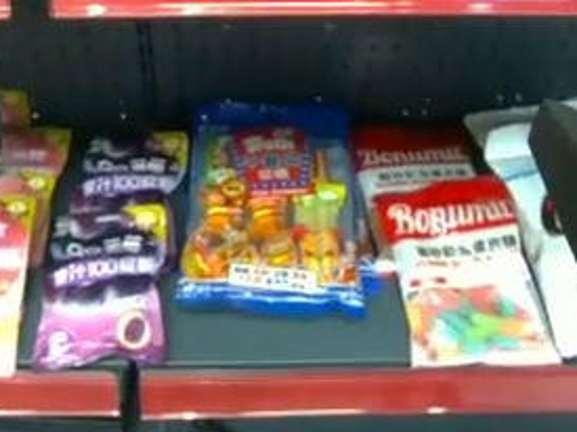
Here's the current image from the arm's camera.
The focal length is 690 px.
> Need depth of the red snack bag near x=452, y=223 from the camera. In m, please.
About 0.615 m.
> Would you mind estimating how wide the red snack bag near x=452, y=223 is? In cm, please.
About 10.9 cm.
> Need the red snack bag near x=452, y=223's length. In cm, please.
About 16.2 cm.
